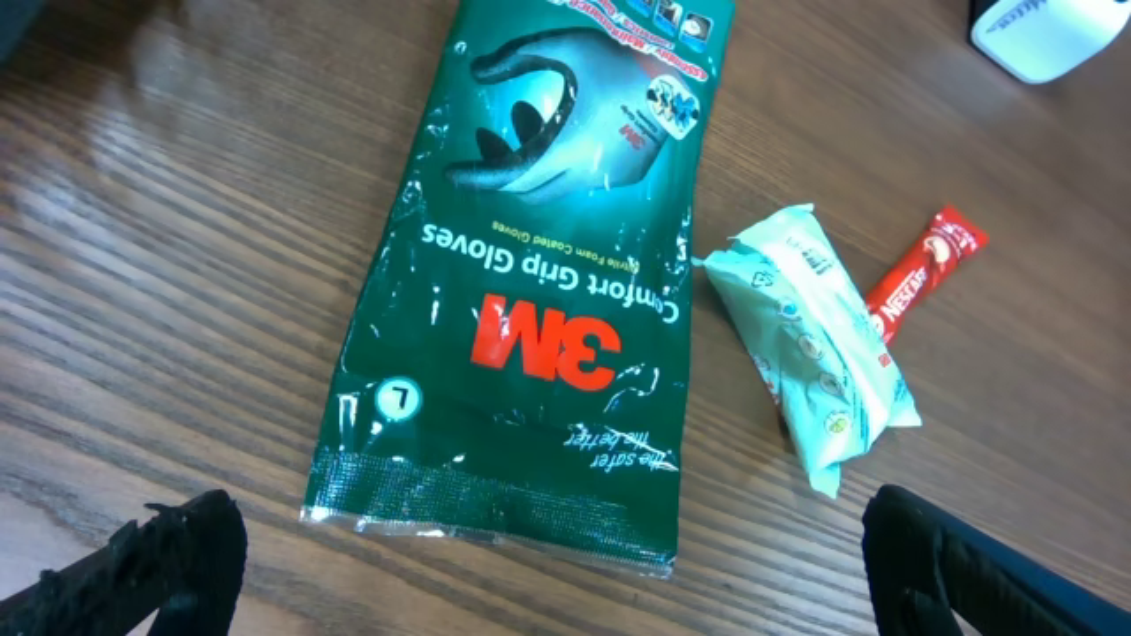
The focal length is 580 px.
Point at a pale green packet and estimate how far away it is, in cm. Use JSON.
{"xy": [780, 276], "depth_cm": 25.3}
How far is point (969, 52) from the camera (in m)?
0.431
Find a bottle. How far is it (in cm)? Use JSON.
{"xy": [1038, 36], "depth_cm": 41.4}
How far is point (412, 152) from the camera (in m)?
0.231
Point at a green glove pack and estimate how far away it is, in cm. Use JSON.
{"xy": [500, 435], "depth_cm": 21.2}
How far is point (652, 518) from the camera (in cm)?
22.5
